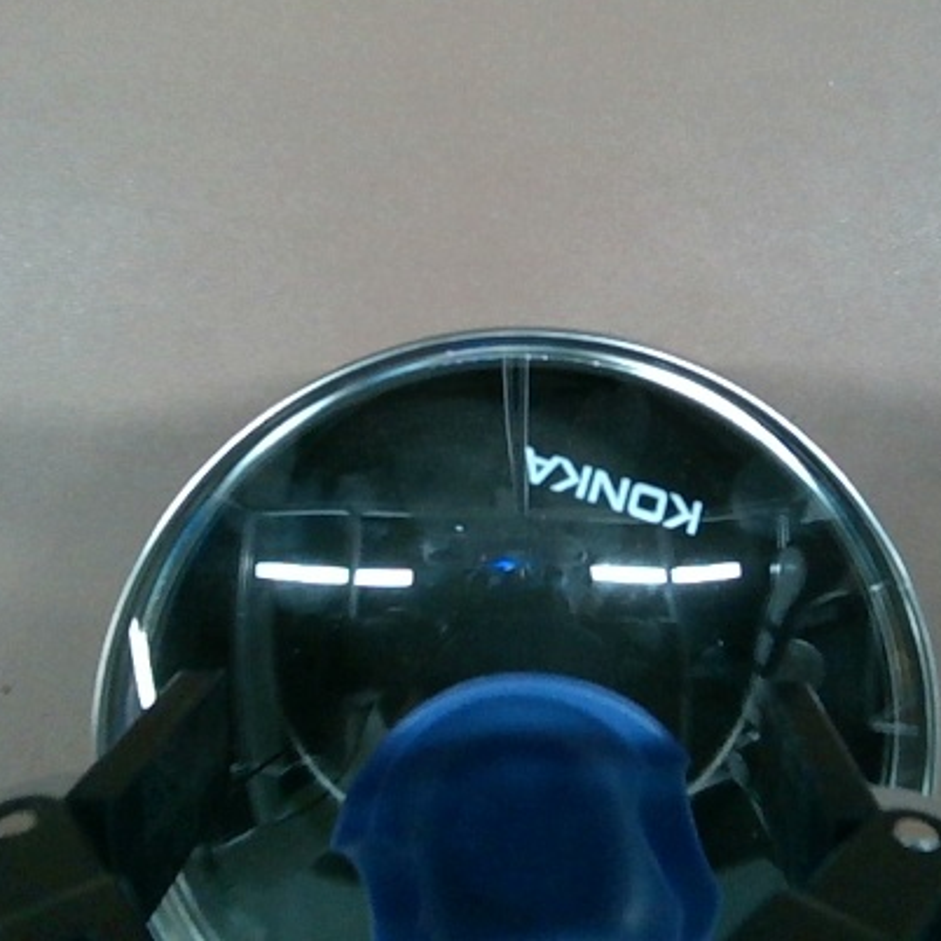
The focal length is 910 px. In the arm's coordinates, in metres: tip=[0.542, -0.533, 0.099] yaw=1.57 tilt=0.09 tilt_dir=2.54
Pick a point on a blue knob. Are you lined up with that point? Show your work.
Blue knob: at (523, 813)
Where the gripper would land: (495, 732)
Error right in the picture ≈ 0.004 m
Error up in the picture ≈ -0.004 m
Picture right, in the arm's axes = (cos(yaw), sin(yaw)) = (cos(1.57), sin(1.57)) = (0.001, 1.000)
Picture up, in the arm's axes = (-sin(yaw), cos(yaw)) = (-1.000, 0.001)
Move = error right × picture right + error up × picture up = 0.004 × (0.001, 1.000) + (-0.004) × (-1.000, 0.001) = (0.004, 0.004) m
Target = tip + move = (0.542, -0.533) + (0.004, 0.004) = (0.546, -0.529) m
Length of the move = √(0.004² + 0.004²) = 0.006 m
Lined up (within 0.02 m)? 0.006 < 0.02, so yes
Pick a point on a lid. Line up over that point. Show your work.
Lid: at (469, 506)
Where the gripper would land: (495, 732)
Error right in the picture ≈ -0.005 m
Error up in the picture ≈ 0.038 m
Picture right, in the arm's axes = (cos(yaw), sin(yaw)) = (cos(1.57), sin(1.57)) = (0.001, 1.000)
Picture up, in the arm's axes = (-sin(yaw), cos(yaw)) = (-1.000, 0.001)
Move = error right × picture right + error up × picture up = -0.005 × (0.001, 1.000) + 0.038 × (-1.000, 0.001) = (-0.038, -0.005) m
Target = tip + move = (0.542, -0.533) + (-0.038, -0.005) = (0.504, -0.538) m
Length of the move = √((-0.038)² + (-0.005)²) = 0.038 m
Lined up before the move (within 0.02 m)? 0.038 ≥ 0.02, so no
